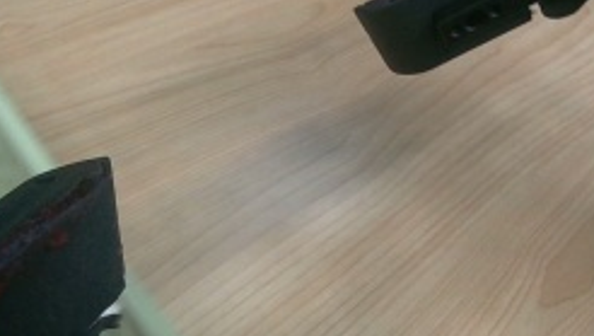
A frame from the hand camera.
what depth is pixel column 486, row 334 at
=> 23.2 cm
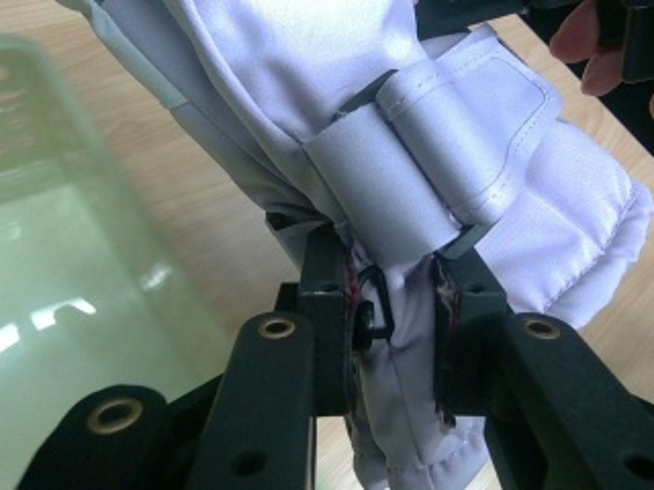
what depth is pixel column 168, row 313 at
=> 25.0 cm
